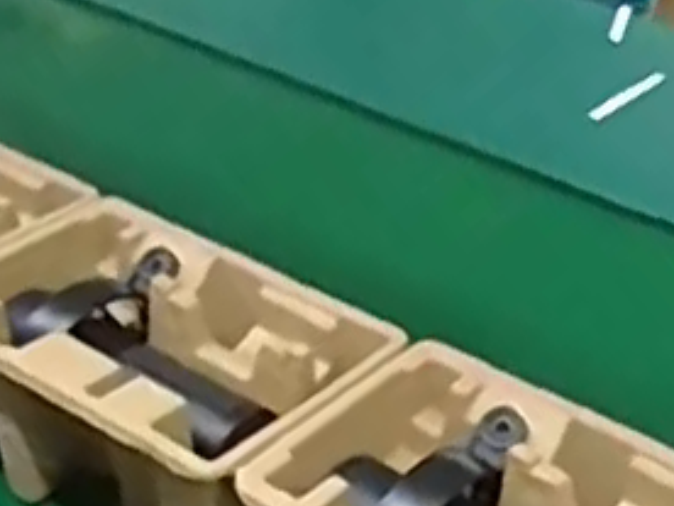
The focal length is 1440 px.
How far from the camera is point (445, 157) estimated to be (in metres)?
1.21

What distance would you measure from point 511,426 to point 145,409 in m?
0.17

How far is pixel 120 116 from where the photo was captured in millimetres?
1837

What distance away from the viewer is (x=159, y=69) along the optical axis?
174.0cm

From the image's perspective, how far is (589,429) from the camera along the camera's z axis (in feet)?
2.20

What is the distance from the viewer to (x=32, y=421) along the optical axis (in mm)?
738

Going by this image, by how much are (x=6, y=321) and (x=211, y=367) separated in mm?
108

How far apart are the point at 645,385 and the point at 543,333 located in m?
0.10

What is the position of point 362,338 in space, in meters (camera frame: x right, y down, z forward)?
(0.013, 0.044, 0.739)

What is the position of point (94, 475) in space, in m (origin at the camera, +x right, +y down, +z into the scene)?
(-0.130, 0.120, 0.792)

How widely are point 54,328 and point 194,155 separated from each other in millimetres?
1047

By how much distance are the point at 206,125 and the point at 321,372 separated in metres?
1.03

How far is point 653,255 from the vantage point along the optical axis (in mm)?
1123

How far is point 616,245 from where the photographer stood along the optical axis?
1.14 metres

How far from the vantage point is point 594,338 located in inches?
46.66

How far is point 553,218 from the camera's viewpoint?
1.17 meters

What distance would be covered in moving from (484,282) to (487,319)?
0.04m

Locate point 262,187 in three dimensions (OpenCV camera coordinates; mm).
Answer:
(-87, -78, 1721)
